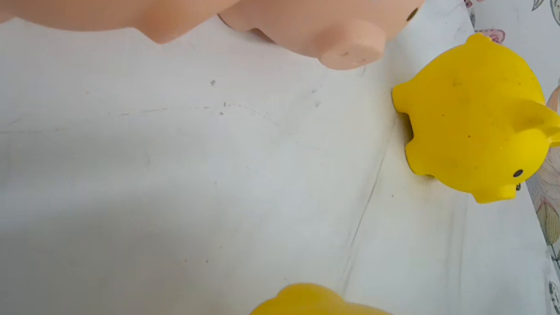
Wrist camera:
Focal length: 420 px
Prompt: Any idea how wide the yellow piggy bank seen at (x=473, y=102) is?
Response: 10.9cm

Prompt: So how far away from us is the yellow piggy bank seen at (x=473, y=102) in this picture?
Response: 29.7cm

